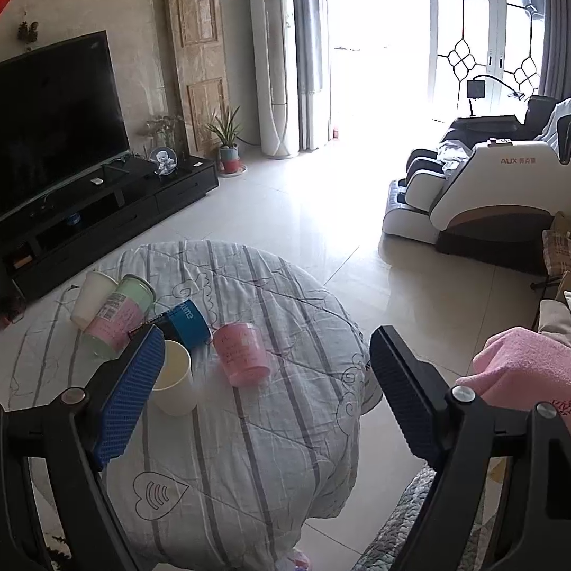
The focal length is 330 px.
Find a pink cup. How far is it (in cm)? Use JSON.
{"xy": [243, 353], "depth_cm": 38.8}
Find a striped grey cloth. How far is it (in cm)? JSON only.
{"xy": [271, 439], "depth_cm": 34.0}
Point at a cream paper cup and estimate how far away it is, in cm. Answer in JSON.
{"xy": [175, 386], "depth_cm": 31.9}
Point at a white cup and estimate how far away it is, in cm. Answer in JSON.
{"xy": [91, 298], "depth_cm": 47.4}
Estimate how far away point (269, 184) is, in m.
2.44
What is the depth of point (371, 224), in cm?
195.8
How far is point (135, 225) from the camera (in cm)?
193.9
